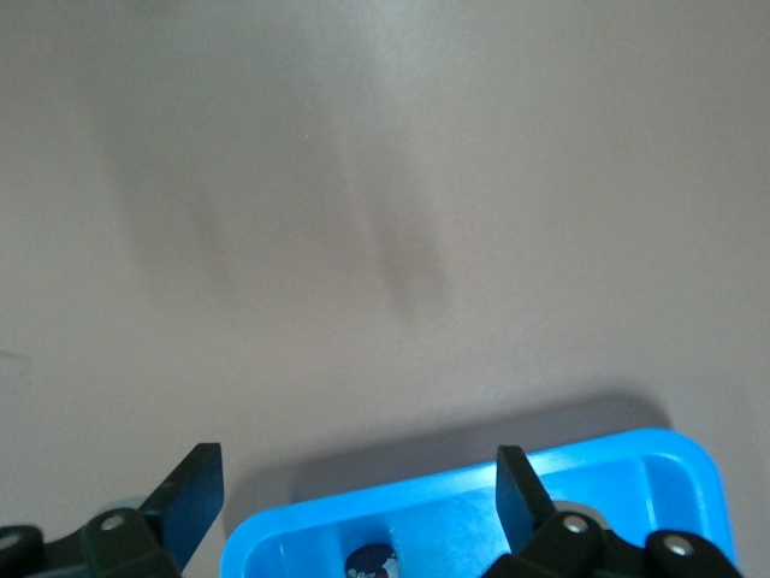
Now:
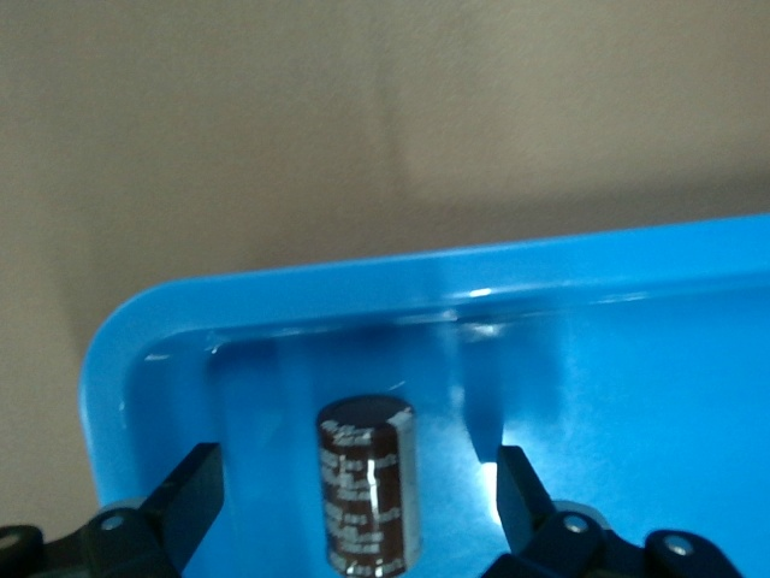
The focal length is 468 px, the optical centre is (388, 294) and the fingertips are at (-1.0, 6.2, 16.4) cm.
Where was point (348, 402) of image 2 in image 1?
[360, 553]
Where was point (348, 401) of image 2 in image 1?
[360, 552]
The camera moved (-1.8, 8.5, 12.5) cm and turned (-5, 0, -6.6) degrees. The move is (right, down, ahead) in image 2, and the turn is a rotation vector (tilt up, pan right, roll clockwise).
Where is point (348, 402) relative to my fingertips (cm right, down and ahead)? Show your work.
In image 1: (360, 553)
Lens distortion: small
Without the rotation = (360, 553) rotated by (5, 0, 6.6) degrees = (335, 497)
Parallax in y = 497 − 402 = 95 px
Pixels from centre = 497 − 294 = 203 px
Depth = (focal length × move down − pixels from centre × move ahead) / parallax = (468 × 8.5 − 203 × 12.5) / 95 = (3978 − 2537.5) / 95 = 1440.5 / 95 = 15.2 cm
Right of the camera = (x − centre x) × depth / focal length = (348 − 388) × 15.2 / 468 = -1.3 cm
Down from the camera = (y − centre y) × depth / focal length = (402 − 294) × 15.2 / 468 = 3.5 cm
From the fingertips = (right, down, depth) − fingertips = (-1.3, 3.5, 15.2) − (-1.0, 6.2, 16.4) = (-0.3, -2.7, -1.2) cm
Between the fingers? no
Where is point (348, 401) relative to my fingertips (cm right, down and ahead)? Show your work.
In image 1: (360, 552)
Lens distortion: small
Without the rotation = (360, 552) rotated by (5, 0, 6.6) degrees = (335, 497)
Parallax in y = 497 − 401 = 96 px
Pixels from centre = 497 − 294 = 203 px
Depth = (focal length × move down − pixels from centre × move ahead) / parallax = (468 × 8.5 − 203 × 12.5) / 96 = (3978 − 2537.5) / 96 = 1440.5 / 96 = 15.0 cm
Right of the camera = (x − centre x) × depth / focal length = (348 − 388) × 15.0 / 468 = -1.3 cm
Down from the camera = (y − centre y) × depth / focal length = (401 − 294) × 15.0 / 468 = 3.4 cm
From the fingertips = (right, down, depth) − fingertips = (-1.3, 3.4, 15.0) − (-1.0, 6.2, 16.4) = (-0.3, -2.8, -1.4) cm
Between the fingers? no
